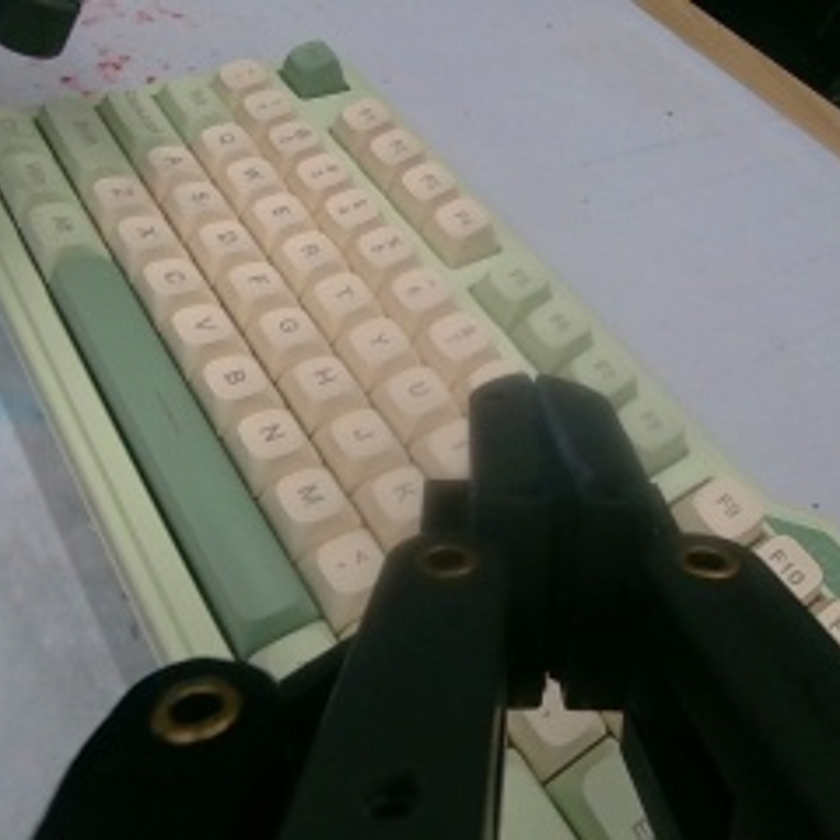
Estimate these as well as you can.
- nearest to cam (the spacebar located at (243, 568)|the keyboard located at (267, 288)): The spacebar.
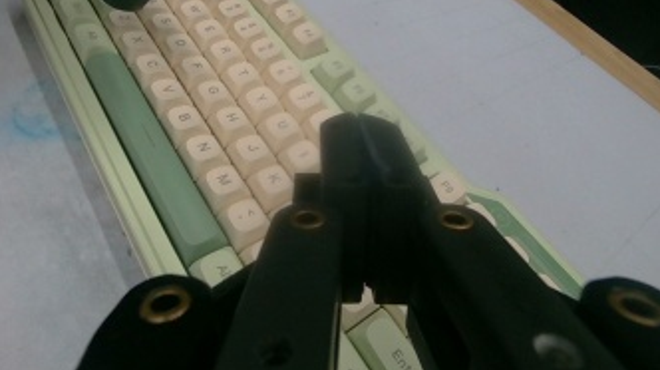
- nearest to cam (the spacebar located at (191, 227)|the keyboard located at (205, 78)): The spacebar.
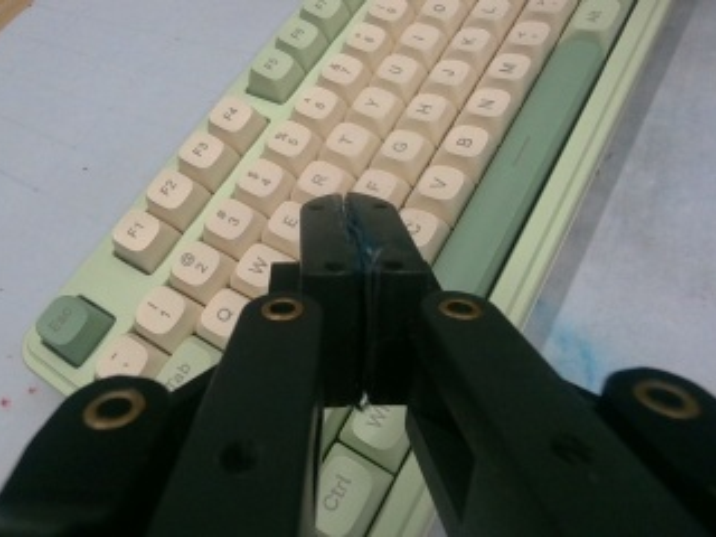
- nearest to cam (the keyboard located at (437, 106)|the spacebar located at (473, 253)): The spacebar.
